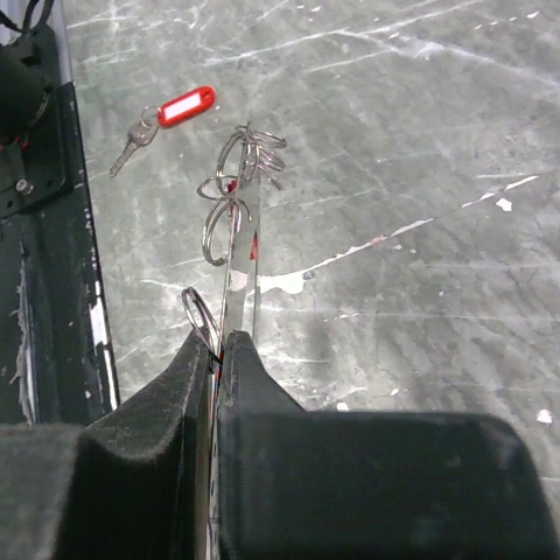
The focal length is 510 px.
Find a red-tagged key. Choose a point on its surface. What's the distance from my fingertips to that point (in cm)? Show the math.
Where the fingertips would meet: at (224, 341), depth ≈ 14.9 cm
Red-tagged key: at (195, 102), depth ≈ 38.1 cm
Ahead = object depth − fingertip depth = 38.1 − 14.9 = 23.2 cm
Right of the fingertips ≈ -3.1 cm
Down from the fingertips ≈ -15.1 cm
Total distance = √(ahead² + right² + down²) = √(23.2² + (-3.1)² + (-15.1)²) = 27.9 cm
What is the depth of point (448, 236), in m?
0.281
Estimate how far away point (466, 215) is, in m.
0.281
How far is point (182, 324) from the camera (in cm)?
32.5
